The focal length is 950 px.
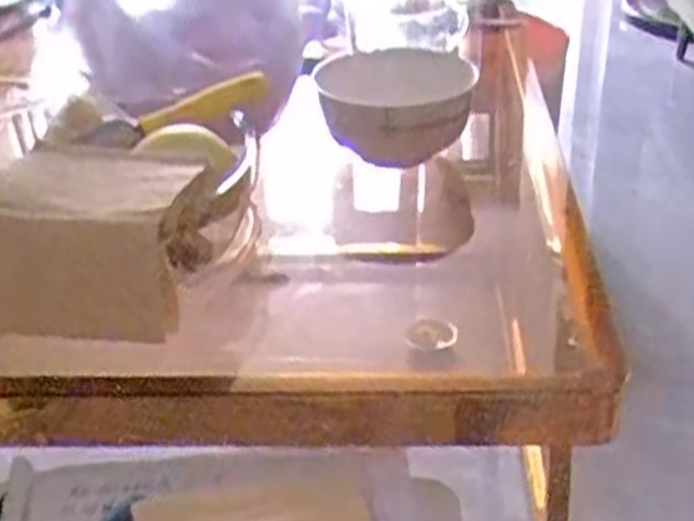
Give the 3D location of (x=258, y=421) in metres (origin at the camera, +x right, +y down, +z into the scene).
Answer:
(-0.056, 0.103, 0.605)

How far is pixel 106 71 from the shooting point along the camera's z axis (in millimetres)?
805

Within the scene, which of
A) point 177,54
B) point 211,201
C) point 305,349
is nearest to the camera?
point 211,201

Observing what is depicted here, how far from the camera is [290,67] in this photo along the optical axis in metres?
0.802

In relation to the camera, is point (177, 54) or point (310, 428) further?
point (177, 54)

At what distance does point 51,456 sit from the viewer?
59.4 cm

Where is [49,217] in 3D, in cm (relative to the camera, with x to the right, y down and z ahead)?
(-17.9, -2.6, 58.0)

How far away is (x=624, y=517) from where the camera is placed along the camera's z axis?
41.23 inches

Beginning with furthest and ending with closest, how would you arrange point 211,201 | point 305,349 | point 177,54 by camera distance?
point 305,349
point 177,54
point 211,201

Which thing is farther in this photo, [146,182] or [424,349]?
[424,349]

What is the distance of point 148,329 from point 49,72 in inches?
12.52

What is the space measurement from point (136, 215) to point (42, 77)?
0.317 meters

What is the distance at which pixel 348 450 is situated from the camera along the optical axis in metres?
0.599

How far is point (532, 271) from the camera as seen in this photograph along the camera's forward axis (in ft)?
4.580

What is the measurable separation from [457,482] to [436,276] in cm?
52.0

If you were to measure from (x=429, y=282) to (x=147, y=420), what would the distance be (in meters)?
0.937

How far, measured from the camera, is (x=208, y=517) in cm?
51.7

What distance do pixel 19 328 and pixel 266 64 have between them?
0.991 feet

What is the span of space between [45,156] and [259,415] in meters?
0.226

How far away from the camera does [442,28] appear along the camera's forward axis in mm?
1024

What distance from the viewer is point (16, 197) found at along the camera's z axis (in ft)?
1.975

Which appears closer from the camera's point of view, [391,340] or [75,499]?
[75,499]

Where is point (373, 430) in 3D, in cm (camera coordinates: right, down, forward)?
(1.7, 10.8, 60.3)
